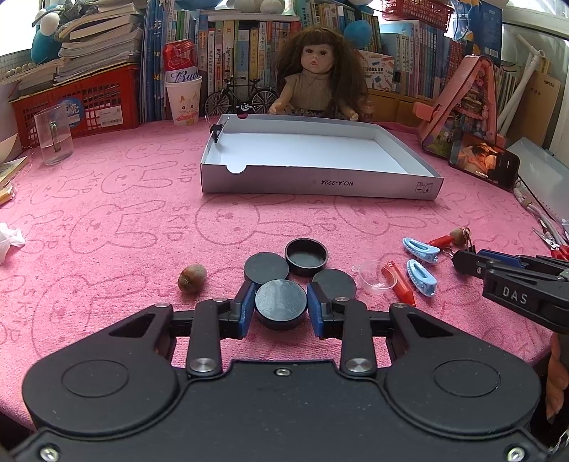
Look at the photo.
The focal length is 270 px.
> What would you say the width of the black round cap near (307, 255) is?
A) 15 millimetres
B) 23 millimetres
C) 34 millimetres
C
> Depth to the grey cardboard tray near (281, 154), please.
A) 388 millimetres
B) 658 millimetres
A
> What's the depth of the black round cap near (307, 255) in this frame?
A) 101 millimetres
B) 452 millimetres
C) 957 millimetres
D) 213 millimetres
D
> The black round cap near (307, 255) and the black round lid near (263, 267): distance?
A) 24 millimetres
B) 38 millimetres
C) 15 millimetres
B
